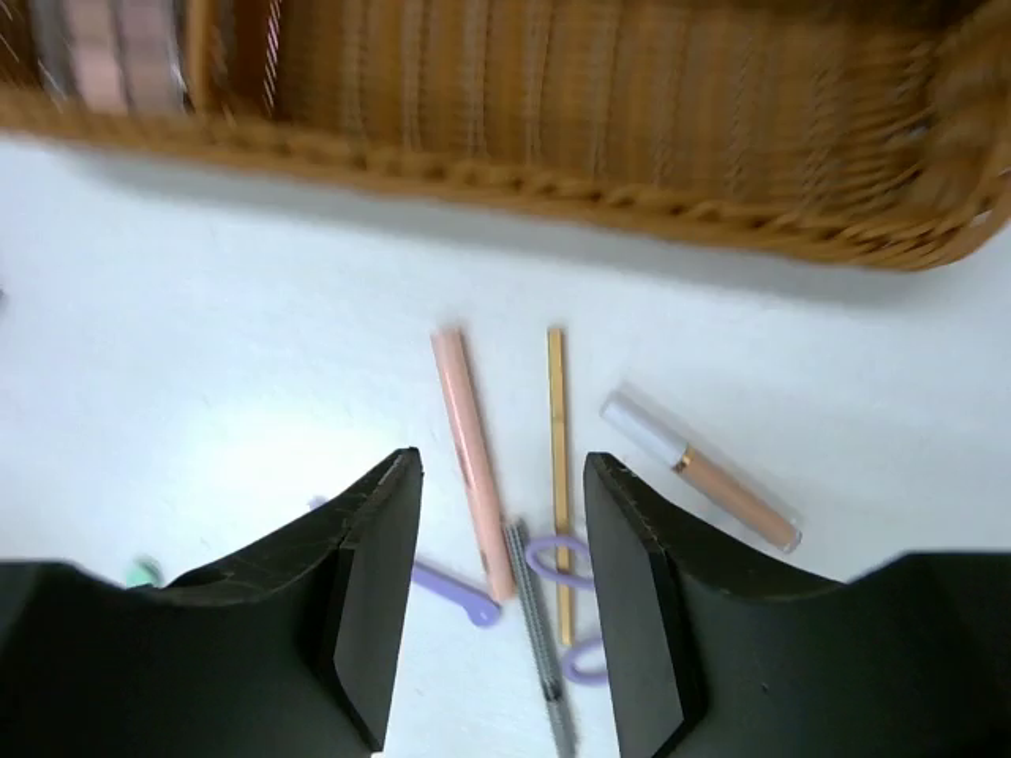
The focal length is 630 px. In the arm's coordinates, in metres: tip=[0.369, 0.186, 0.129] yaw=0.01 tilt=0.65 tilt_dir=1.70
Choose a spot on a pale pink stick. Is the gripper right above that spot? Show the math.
Pale pink stick: pixel (447, 343)
Spot straight below the gripper: (531, 362)
Gap right in the image ~ -0.037 m
Gap up in the image ~ 0.009 m
Image right, in the arm's axes = (cos(yaw), sin(yaw)) = (cos(0.01), sin(0.01)) = (1.000, 0.010)
Image up, in the arm's axes = (-sin(yaw), cos(yaw)) = (-0.010, 1.000)
Move = gap right * image right + gap up * image up = -0.037 * (1.000, 0.010) + 0.009 * (-0.010, 1.000) = (-0.037, 0.009) m
Goal = tip + move = (0.369, 0.186) + (-0.037, 0.009) = (0.332, 0.195) m
Distance to move = sqrt((-0.037)**2 + 0.009**2) = 0.038 m
Lined up (within 0.02 m)? 0.038 >= 0.02, so no
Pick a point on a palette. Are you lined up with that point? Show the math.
Palette: pixel (111, 51)
Spot straight below the gripper: (531, 362)
Gap right in the image ~ -0.164 m
Gap up in the image ~ 0.129 m
Image right, in the arm's axes = (cos(yaw), sin(yaw)) = (cos(0.01), sin(0.01)) = (1.000, 0.010)
Image up, in the arm's axes = (-sin(yaw), cos(yaw)) = (-0.010, 1.000)
Move = gap right * image right + gap up * image up = -0.164 * (1.000, 0.010) + 0.129 * (-0.010, 1.000) = (-0.165, 0.127) m
Goal = tip + move = (0.369, 0.186) + (-0.165, 0.127) = (0.204, 0.313) m
Distance to move = sqrt((-0.165)**2 + 0.127**2) = 0.208 m
Lined up (within 0.02 m)? 0.208 >= 0.02, so no
